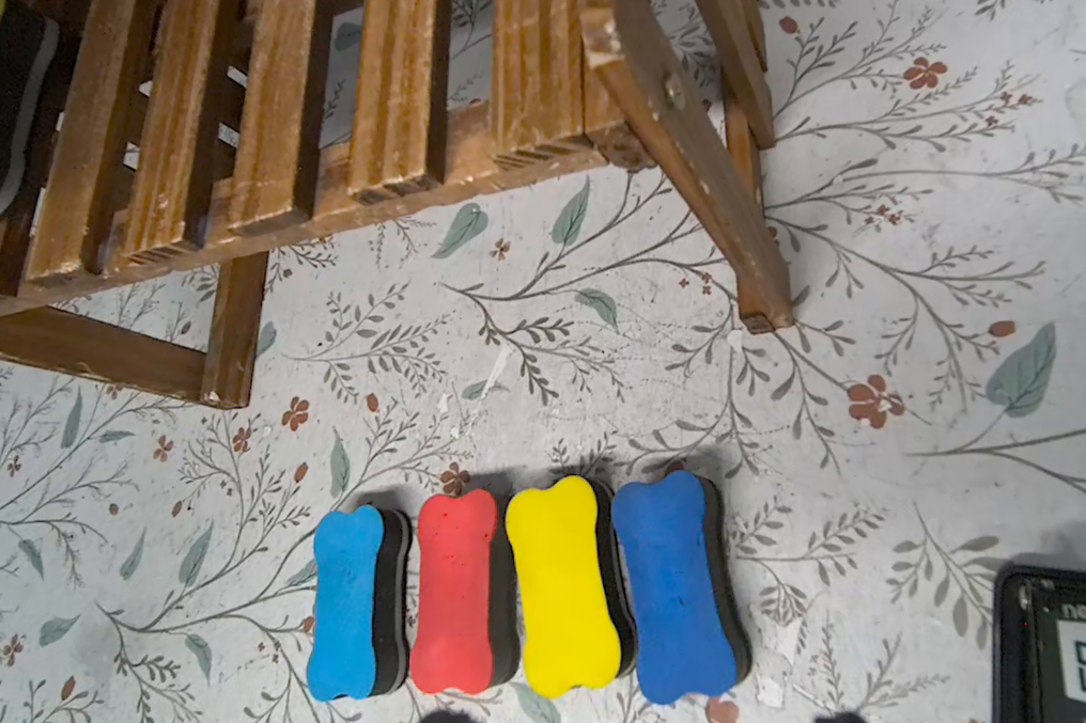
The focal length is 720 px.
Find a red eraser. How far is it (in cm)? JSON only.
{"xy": [468, 648], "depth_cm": 27.5}
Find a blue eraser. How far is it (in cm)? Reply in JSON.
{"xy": [689, 639], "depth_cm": 24.4}
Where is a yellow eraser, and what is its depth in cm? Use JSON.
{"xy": [575, 648], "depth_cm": 26.0}
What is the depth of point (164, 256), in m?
0.208
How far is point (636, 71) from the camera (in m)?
0.142
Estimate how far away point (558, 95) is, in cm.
16.2
